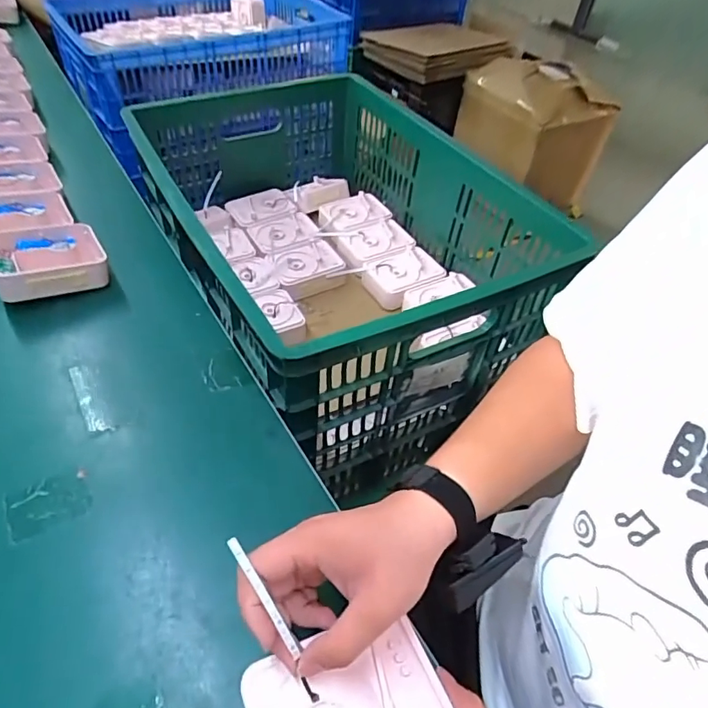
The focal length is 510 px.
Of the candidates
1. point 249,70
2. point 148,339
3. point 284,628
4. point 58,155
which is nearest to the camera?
point 284,628

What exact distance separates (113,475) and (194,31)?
1192mm

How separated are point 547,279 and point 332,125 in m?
0.63

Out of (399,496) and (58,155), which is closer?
(399,496)

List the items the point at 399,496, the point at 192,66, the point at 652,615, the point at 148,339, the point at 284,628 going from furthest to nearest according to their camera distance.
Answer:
the point at 192,66
the point at 148,339
the point at 399,496
the point at 284,628
the point at 652,615

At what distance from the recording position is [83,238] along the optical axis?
64.6 centimetres

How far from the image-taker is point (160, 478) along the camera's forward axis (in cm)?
47.5

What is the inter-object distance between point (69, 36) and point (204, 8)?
1.662 ft

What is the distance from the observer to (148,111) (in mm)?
852

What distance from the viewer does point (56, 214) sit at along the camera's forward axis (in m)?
0.67

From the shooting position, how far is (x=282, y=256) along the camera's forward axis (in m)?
0.89

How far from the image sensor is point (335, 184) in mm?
1057

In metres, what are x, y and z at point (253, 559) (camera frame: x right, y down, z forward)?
(-0.066, 0.136, 0.326)

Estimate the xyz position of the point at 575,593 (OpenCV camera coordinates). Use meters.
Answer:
(0.146, 0.159, 0.337)

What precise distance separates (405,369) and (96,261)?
15.72 inches

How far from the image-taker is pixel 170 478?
477 mm

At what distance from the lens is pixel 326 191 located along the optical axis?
1.04 meters

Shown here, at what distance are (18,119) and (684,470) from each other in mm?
1020

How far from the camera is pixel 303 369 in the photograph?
1.687 feet

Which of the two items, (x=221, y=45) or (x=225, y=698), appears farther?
(x=221, y=45)

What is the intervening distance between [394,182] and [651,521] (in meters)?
0.83

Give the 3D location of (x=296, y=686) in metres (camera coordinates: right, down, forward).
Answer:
(-0.039, 0.224, 0.330)
